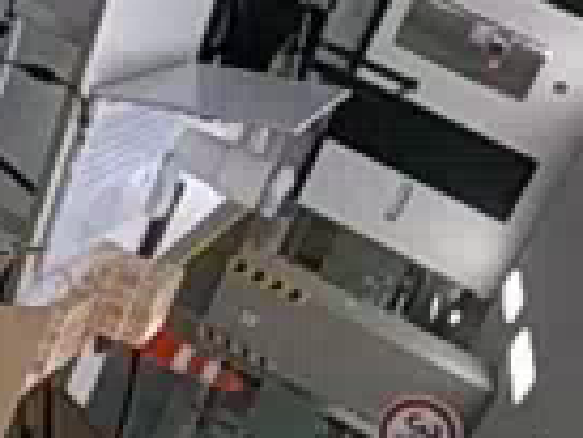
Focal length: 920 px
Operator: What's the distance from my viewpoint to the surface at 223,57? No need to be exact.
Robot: 150 centimetres
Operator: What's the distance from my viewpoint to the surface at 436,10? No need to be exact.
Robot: 1072 centimetres
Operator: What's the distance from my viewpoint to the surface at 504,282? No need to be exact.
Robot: 1106 centimetres
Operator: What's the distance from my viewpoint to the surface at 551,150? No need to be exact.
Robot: 1066 centimetres
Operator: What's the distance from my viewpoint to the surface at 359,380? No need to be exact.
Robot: 850 centimetres
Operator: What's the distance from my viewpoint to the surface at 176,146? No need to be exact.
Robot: 149 centimetres
